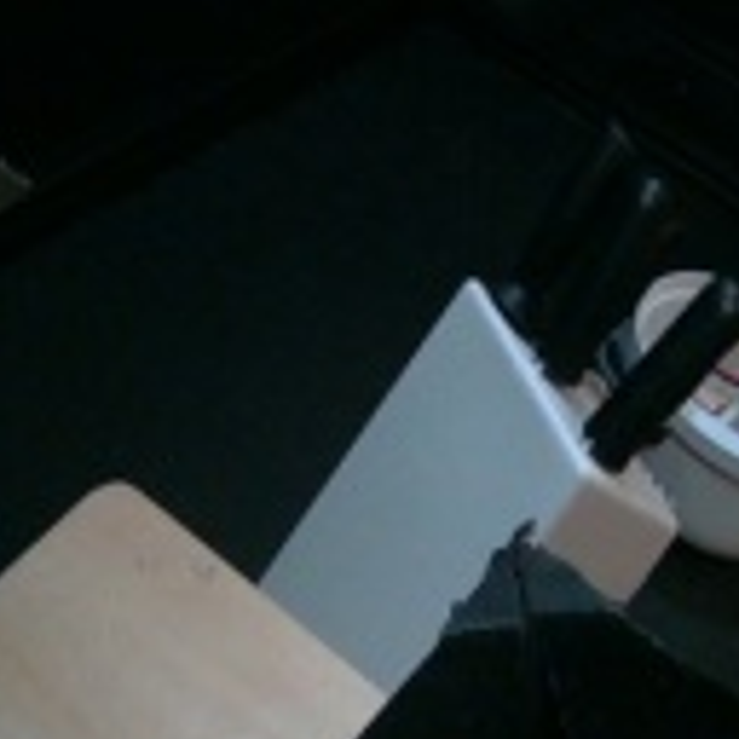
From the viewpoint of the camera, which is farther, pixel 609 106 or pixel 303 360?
pixel 609 106

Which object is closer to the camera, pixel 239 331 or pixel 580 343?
pixel 580 343

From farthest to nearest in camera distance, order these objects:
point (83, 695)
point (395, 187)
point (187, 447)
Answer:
point (395, 187) > point (187, 447) > point (83, 695)

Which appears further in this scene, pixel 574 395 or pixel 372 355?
pixel 372 355

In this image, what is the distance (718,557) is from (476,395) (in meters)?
0.207

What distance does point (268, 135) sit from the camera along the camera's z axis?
1.863ft

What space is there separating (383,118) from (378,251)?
114 millimetres

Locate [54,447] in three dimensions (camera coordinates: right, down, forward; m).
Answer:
(-0.129, 0.025, 0.399)

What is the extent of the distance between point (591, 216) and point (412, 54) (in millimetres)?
433

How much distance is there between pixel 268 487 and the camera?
0.401 metres

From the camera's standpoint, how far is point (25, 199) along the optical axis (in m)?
0.470

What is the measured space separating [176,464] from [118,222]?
13.5 centimetres

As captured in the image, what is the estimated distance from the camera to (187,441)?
41.0 cm

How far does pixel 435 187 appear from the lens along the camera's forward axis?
570 mm

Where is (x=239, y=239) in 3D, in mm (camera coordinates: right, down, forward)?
(-67, -51, 503)

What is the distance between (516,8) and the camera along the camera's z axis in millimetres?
730

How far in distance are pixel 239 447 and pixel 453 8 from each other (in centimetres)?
40.1

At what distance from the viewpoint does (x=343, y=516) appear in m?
0.282

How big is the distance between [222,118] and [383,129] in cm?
10.3

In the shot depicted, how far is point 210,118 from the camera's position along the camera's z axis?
0.553 metres

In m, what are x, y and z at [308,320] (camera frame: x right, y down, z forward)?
(-0.029, -0.018, 0.473)

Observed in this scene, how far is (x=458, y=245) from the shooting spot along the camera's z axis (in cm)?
53.6

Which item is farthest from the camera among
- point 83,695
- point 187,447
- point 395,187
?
point 395,187
